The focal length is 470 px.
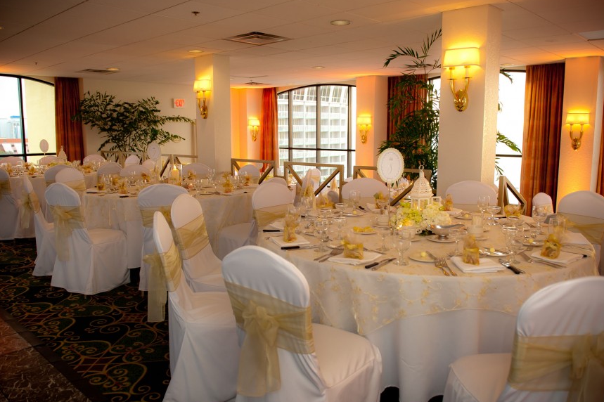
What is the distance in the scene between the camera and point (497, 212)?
3.83 meters

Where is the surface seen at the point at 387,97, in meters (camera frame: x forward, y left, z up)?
(11.79, -2.13, 2.59)

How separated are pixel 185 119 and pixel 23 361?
1127cm

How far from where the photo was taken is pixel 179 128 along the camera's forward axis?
13.9 metres

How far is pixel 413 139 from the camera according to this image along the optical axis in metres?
6.65

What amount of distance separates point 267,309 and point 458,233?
5.60ft

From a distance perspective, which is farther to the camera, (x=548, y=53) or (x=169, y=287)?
(x=548, y=53)

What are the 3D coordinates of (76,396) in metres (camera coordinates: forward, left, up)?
(2.91, 1.41, -1.22)

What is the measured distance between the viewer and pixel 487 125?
17.4 feet

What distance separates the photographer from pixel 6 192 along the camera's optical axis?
697cm

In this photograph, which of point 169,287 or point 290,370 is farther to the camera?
point 169,287

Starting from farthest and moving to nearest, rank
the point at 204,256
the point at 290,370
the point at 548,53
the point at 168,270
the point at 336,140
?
the point at 336,140, the point at 548,53, the point at 204,256, the point at 168,270, the point at 290,370

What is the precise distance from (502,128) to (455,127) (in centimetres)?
597

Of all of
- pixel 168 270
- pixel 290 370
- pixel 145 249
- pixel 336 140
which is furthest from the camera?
pixel 336 140

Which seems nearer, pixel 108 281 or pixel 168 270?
pixel 168 270

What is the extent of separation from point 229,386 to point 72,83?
11.2 meters

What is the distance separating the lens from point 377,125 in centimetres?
1173

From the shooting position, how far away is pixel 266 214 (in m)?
4.16

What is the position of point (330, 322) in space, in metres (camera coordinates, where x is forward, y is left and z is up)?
(2.63, -0.16, -0.68)

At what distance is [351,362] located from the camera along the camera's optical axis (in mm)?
2188

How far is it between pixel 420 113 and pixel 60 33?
16.5 feet

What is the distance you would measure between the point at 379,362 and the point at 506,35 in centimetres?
581

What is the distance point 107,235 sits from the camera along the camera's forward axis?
4.88 m
